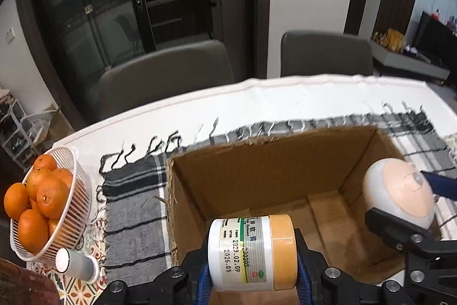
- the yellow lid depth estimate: 8.7 centimetres
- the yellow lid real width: 1.1 centimetres
